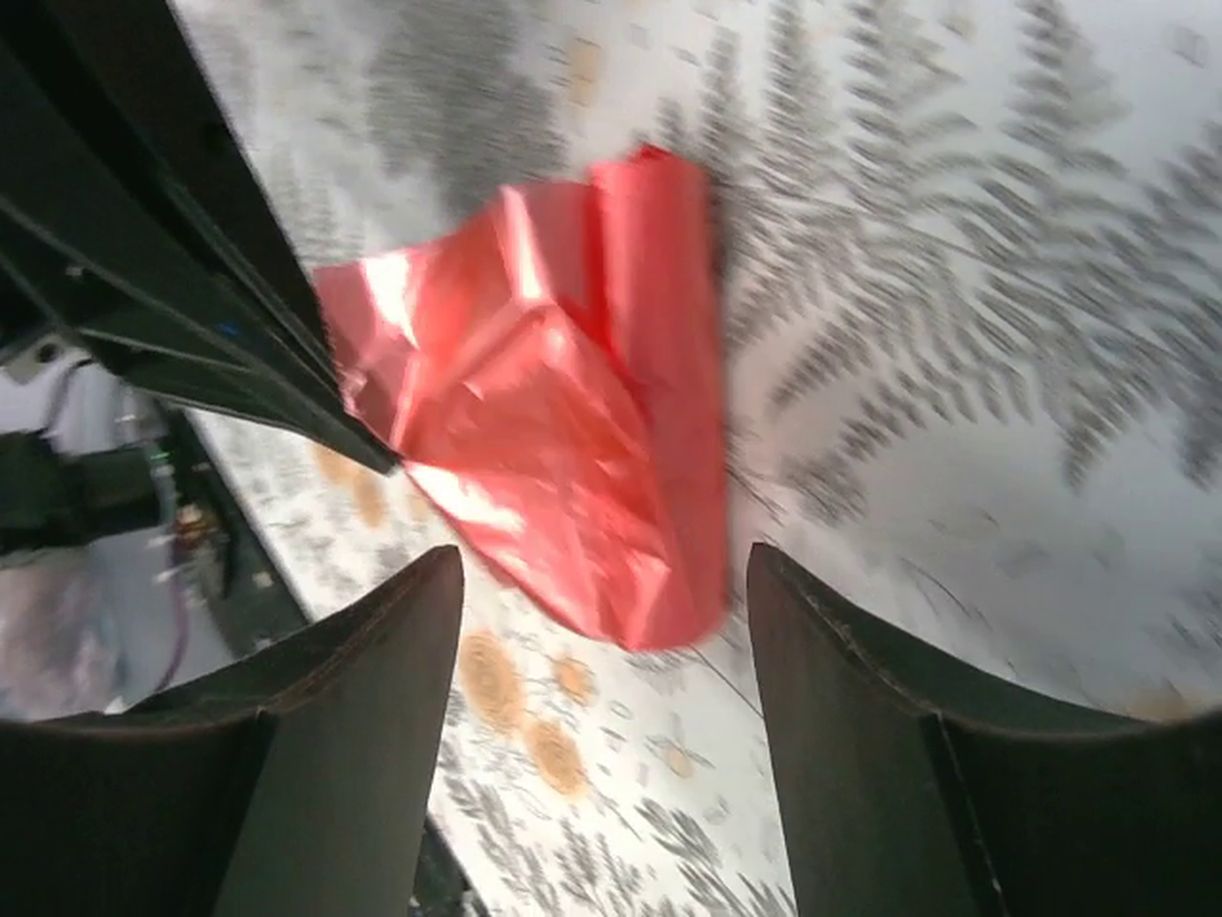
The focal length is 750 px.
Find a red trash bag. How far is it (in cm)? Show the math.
Pixel: (527, 354)
Edge pixels: (500, 192), (615, 642)
Span in the image = sqrt((615 - 500)^2 + (642 - 192)^2) = 464 px
Physical span ≈ 10.7 cm
Depth = focal length * physical span / span in the image = 750 * 10.7 / 464 = 17.3 cm
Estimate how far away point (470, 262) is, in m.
0.160
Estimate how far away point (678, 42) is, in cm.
18.5
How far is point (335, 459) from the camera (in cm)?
36.4
